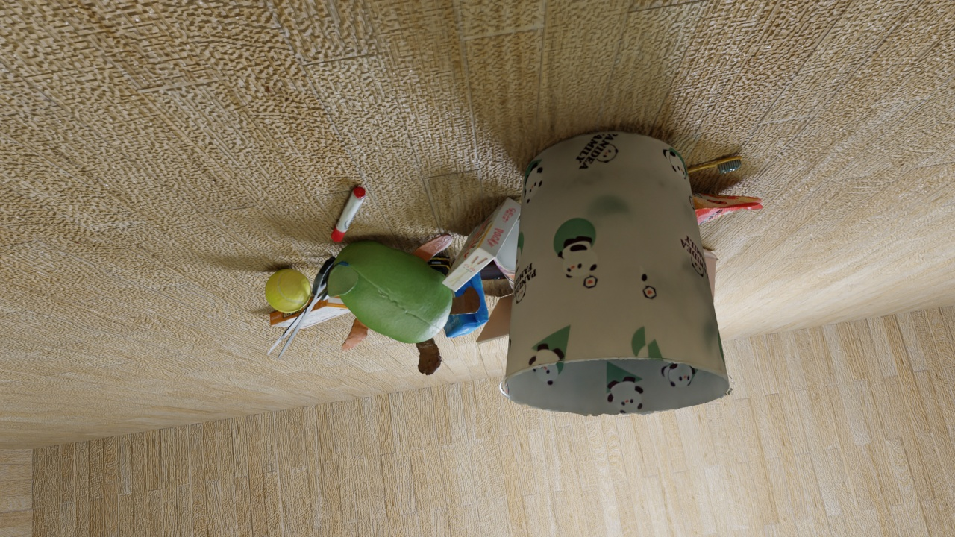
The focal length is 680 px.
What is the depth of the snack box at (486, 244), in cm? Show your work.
Endpoints: (506, 199), (456, 291)
Physical span ~ 13.8 cm
Apparent span = sqrt((506 - 456)**2 + (291 - 199)**2) = 105 px
Distance = focal length * physical span / apparent span = 680 * 13.8 / 105 = 89.4 cm
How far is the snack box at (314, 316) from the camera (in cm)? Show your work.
Endpoints: (270, 325), (345, 305)
Physical span ~ 14.0 cm
Apparent span = sqrt((345 - 270)**2 + (325 - 305)**2) = 78 px
Distance = focal length * physical span / apparent span = 680 * 14.0 / 78 = 122.1 cm
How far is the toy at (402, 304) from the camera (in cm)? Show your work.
Endpoints: (327, 293), (477, 293)
Physical span ~ 21.3 cm
Apparent span = 477 - 327 = 150 px
Distance = focal length * physical span / apparent span = 680 * 21.3 / 150 = 96.6 cm
